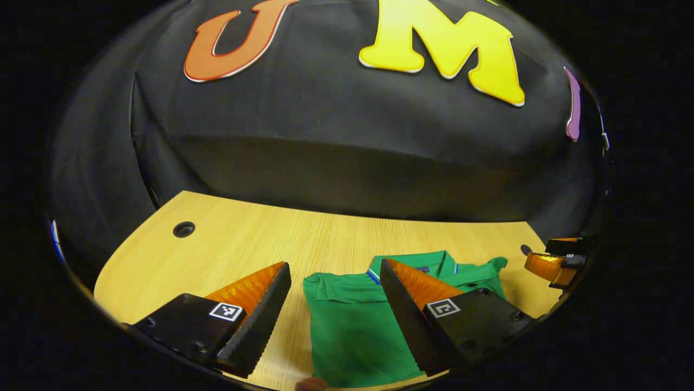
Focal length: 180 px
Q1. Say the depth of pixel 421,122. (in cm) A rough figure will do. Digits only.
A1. 28

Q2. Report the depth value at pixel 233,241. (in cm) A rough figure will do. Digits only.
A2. 29

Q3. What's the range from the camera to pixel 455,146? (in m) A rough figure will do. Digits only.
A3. 0.30

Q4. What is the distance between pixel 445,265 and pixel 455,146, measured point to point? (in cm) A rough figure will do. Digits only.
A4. 27

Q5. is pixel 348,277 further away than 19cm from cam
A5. yes

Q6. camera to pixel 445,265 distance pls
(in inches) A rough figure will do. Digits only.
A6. 10

